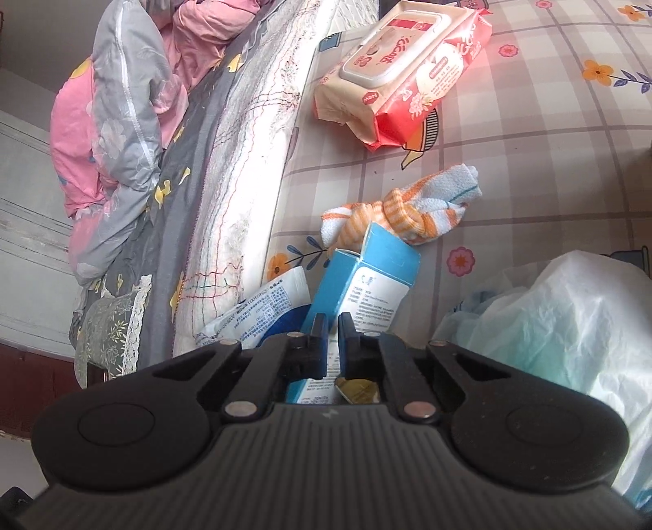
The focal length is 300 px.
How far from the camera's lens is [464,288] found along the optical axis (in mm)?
201

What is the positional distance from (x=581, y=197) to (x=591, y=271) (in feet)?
0.348

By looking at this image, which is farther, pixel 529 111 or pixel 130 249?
pixel 130 249

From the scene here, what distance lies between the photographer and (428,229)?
0.199m

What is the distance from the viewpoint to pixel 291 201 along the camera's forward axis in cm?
33.0

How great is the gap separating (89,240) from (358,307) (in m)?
0.968

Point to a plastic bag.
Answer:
[570, 326]

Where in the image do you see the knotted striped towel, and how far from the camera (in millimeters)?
(403, 212), 205 millimeters

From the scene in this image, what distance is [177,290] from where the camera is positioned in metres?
0.365

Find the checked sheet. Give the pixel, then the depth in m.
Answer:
(550, 163), 0.179 m

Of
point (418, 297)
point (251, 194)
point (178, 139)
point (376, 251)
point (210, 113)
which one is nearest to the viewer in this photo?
point (376, 251)

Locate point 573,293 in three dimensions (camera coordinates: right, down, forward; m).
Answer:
(0.093, 0.017, 0.088)

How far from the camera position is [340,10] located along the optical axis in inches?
20.18

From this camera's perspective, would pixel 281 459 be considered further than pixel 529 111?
No

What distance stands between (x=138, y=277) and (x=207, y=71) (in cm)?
64.0

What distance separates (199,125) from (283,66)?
0.834 feet

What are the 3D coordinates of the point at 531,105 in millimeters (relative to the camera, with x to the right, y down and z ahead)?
(170, -121, 196)

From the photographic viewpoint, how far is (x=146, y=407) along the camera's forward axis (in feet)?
0.165

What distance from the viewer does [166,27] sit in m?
0.621

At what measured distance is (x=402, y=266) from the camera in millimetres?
207
